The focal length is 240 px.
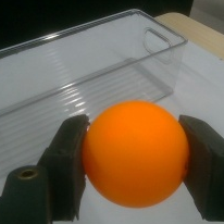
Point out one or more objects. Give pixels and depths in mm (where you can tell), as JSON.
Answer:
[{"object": "clear plastic bin", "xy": [45, 89]}, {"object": "orange ball", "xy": [135, 152], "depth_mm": 72}]

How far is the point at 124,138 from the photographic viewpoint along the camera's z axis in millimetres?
73

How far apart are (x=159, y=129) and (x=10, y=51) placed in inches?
8.90

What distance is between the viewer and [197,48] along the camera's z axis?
14.84 inches

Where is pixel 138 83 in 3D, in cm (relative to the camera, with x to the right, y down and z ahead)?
(2.8, -3.1, 25.4)

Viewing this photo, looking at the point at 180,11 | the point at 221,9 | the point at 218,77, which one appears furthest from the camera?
the point at 221,9

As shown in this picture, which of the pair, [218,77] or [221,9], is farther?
[221,9]

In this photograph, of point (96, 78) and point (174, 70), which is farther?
point (174, 70)

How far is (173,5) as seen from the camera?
1.35 m

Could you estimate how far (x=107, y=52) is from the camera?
32.8cm

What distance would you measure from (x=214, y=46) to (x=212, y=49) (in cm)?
1.2

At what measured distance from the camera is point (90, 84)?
21.6 centimetres

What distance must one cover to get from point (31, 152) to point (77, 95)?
3.13 inches

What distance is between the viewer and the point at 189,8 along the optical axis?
1327 millimetres

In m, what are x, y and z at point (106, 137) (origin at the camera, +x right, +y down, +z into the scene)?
(-0.002, 0.008, 0.076)

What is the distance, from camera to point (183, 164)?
7.9cm

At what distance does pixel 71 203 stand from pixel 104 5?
1369mm

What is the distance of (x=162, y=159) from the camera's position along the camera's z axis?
0.240 ft
